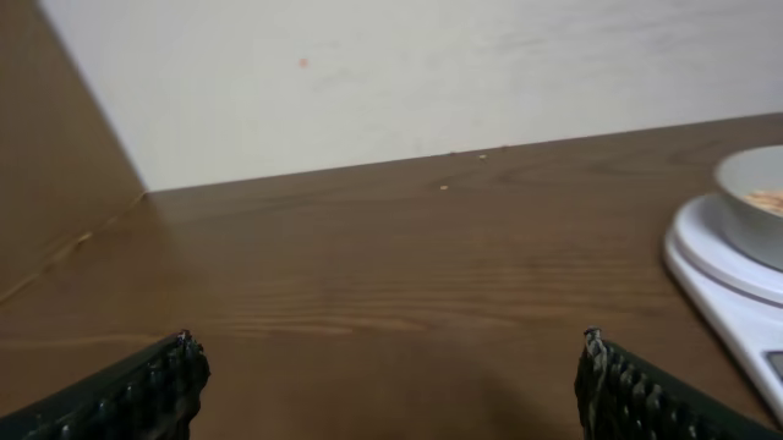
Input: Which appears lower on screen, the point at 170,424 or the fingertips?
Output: The point at 170,424.
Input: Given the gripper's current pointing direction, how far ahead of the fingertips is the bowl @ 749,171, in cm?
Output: Approx. 21.7 centimeters.
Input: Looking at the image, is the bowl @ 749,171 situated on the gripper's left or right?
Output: Right.
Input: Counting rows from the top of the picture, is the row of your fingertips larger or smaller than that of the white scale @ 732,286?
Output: Larger.
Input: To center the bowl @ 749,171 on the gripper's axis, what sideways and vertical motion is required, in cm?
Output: Right: 27.2 centimeters, down: 2.7 centimeters.
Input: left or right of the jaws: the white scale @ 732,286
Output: Right.
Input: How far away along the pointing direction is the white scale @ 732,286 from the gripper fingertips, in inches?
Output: Approx. 5.7 inches.
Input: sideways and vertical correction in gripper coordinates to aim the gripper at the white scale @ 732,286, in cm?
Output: Right: 22.5 centimeters, down: 8.2 centimeters.
